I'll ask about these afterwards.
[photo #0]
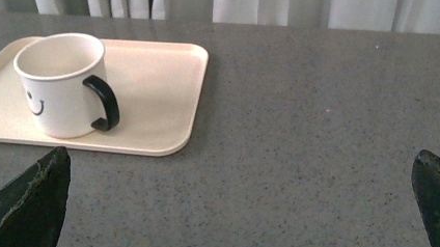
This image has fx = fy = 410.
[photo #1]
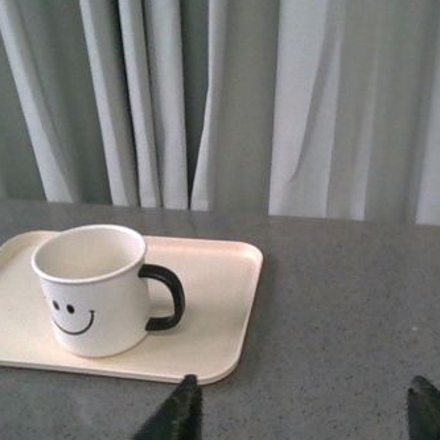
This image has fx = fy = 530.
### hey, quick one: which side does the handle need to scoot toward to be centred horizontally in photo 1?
right

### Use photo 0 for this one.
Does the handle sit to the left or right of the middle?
left

